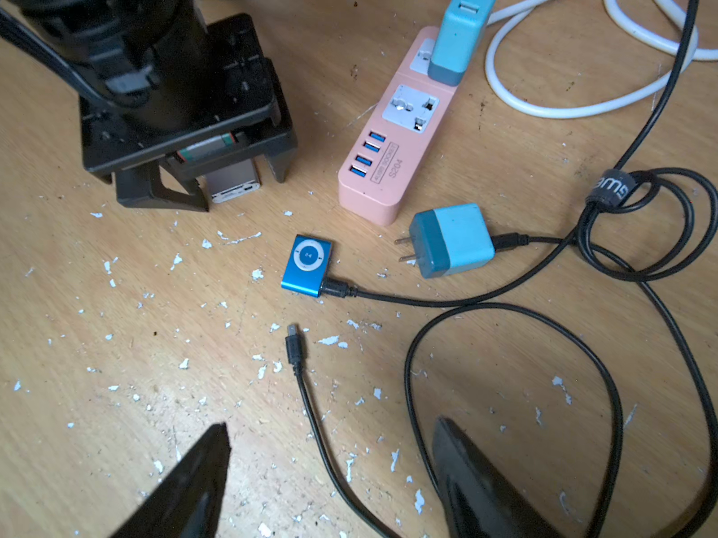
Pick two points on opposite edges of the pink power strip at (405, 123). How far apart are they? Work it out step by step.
Real span ~ 4.8 cm
Edges: (374, 109), (432, 137)
Apparent span = sqrt((432 - 374)**2 + (137 - 109)**2) = 64 px
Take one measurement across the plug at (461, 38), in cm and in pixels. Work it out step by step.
Real span ~ 2.6 cm
Edges: (440, 30), (478, 45)
Apparent span = sqrt((478 - 440)**2 + (45 - 30)**2) = 41 px
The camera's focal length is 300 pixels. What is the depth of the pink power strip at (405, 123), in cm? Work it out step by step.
Distance = focal length * real span / apparent span = 300 * 4.8 / 64 = 22.5 cm
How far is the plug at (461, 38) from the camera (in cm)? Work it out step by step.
Distance = focal length * real span / apparent span = 300 * 2.6 / 41 = 19.0 cm
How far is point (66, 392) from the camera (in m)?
0.22
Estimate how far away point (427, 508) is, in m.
0.18
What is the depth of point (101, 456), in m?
0.21
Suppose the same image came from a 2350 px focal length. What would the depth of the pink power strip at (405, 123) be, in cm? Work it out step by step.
Distance = focal length * real span / apparent span = 2350 * 4.8 / 64 = 176.2 cm
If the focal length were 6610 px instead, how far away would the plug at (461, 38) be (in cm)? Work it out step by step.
Distance = focal length * real span / apparent span = 6610 * 2.6 / 41 = 419.2 cm
